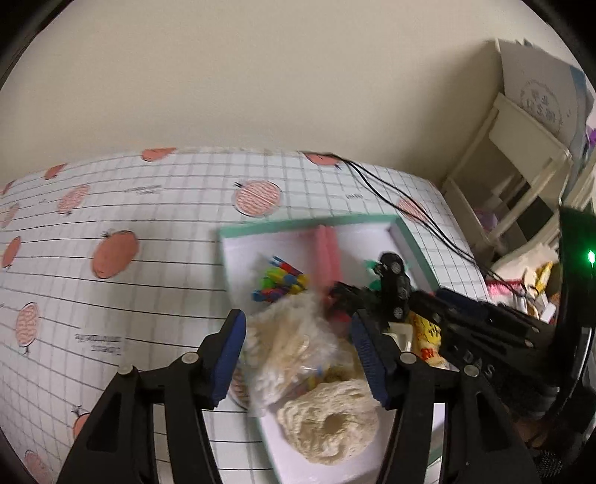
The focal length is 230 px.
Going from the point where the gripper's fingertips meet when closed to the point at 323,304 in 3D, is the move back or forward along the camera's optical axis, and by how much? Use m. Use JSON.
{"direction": "forward", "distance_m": 0.058}

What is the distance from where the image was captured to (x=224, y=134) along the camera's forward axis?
0.363 meters

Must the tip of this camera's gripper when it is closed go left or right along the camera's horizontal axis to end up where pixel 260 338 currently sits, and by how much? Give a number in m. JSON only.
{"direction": "left", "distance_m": 0.028}

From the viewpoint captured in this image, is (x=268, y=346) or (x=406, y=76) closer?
(x=268, y=346)

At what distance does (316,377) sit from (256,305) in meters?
0.090

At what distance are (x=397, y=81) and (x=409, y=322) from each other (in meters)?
0.403

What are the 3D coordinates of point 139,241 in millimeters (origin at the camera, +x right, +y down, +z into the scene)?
(-187, -18, 225)

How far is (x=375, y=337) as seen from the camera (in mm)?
88

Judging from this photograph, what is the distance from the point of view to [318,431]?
0.138m

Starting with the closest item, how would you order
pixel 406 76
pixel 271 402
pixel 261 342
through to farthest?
pixel 271 402 < pixel 261 342 < pixel 406 76

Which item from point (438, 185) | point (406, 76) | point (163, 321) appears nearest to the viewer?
point (163, 321)

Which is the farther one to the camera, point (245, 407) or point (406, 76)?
point (406, 76)

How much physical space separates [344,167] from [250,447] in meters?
0.411

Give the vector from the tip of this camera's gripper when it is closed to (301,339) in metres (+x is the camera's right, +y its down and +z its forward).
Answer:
(0.003, 0.025, 0.025)

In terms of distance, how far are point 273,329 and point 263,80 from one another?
0.371 m

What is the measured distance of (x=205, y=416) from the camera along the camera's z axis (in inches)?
5.89

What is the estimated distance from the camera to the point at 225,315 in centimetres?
20.5

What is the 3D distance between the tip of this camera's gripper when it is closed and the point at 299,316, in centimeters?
3.7

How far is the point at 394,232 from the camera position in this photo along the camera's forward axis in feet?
0.979

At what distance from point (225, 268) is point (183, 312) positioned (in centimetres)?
6.3

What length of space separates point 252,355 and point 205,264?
114mm

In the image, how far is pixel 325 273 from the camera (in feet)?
0.728

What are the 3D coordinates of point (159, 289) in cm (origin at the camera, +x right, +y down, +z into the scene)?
(-14.1, 3.4, 20.2)

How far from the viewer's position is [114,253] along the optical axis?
0.684 feet

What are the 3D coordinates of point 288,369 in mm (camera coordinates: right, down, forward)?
(-6, 79, 145)

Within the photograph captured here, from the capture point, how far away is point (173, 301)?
0.656ft

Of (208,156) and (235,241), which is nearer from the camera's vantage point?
(235,241)
